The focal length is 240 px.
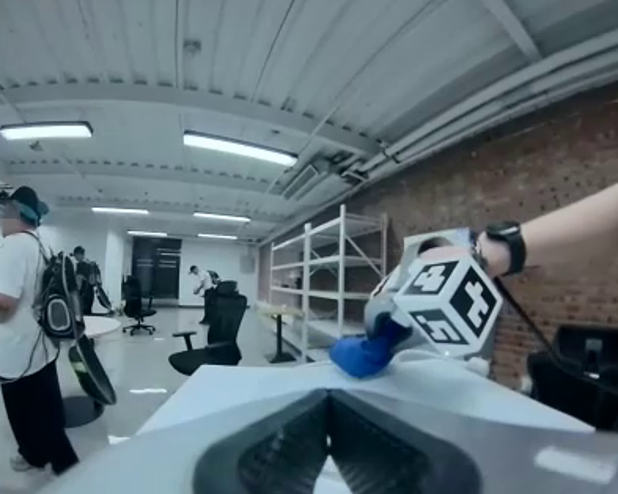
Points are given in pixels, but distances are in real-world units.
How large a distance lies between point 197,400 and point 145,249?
5837 mm

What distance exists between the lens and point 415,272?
0.24m

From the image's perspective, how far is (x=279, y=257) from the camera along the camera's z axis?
4935 mm

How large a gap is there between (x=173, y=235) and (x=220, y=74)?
13.169 feet

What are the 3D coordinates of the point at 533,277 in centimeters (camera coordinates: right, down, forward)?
(153.7, 17.4, 122.7)

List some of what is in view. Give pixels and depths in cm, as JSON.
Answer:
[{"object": "cloth", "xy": [360, 356], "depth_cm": 30.8}]

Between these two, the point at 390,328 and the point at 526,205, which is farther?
the point at 526,205

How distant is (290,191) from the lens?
364.0 cm

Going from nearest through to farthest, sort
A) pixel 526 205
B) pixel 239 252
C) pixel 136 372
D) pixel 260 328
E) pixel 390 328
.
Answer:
pixel 390 328 < pixel 526 205 < pixel 136 372 < pixel 260 328 < pixel 239 252

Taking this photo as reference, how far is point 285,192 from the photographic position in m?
3.77

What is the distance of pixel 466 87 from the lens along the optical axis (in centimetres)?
158.4

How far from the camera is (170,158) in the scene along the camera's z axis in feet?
9.99

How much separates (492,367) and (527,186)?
139.3 cm

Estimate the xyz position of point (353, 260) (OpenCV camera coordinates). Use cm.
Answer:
(47.5, 14.1, 251.5)

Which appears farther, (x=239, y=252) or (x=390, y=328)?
(x=239, y=252)

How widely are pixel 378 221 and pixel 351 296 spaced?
0.93 m

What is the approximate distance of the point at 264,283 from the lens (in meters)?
5.17

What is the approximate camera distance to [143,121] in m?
2.20
